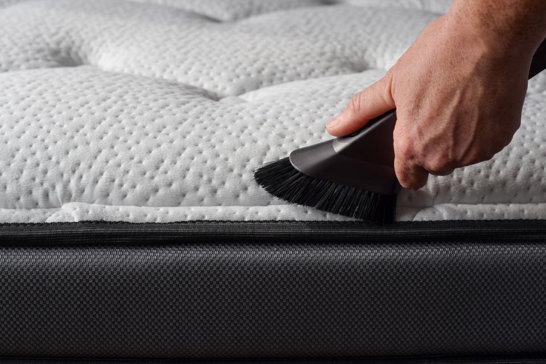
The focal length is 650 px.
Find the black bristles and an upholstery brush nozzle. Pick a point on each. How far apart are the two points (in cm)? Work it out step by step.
Black bristles: at (325, 193), depth: about 50.1 cm
Upholstery brush nozzle: at (340, 174), depth: about 50.3 cm
Gap across the image: about 1.9 cm
Depth gap = 50.3 - 50.1 = 0.2 cm
Total distance = sqrt(gap across the image^2 + depth gap^2) = sqrt(1.9^2 + 0.2^2) = 1.9 cm
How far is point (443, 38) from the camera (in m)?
0.43
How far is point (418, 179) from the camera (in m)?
0.47
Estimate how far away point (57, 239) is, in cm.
48.2
